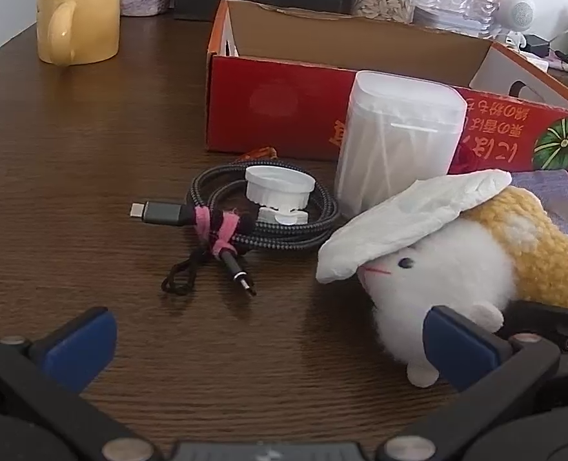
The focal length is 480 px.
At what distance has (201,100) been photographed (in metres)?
0.42

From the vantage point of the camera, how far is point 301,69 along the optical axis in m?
0.30

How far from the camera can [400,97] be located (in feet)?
0.81

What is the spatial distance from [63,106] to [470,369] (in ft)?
1.25

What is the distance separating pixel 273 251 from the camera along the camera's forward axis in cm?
26.0

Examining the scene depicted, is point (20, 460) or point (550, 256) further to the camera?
point (550, 256)

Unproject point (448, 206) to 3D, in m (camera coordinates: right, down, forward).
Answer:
(0.076, -0.010, 0.213)

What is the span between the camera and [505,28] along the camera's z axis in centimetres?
79.1

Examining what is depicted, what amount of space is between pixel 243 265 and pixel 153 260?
47mm

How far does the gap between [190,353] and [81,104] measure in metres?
0.28

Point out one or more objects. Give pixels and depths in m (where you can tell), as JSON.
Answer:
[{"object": "white cap", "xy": [279, 187], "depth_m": 0.270}, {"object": "white tissue", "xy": [410, 213], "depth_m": 0.215}, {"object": "coiled cable", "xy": [261, 223]}, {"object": "clear swab tub", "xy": [397, 142]}, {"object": "yellow mug", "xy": [77, 23], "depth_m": 0.430}, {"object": "red cardboard box", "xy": [274, 110], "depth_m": 0.317}]

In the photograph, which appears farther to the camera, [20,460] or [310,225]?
[310,225]

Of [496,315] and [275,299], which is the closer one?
[496,315]

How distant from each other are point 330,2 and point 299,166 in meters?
0.46

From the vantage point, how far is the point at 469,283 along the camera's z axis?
0.19 meters

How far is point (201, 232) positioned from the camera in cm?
24.3

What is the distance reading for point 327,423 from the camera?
7.08 inches

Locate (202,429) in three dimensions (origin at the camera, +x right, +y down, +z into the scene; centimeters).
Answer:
(-3.0, 7.6, 17.0)
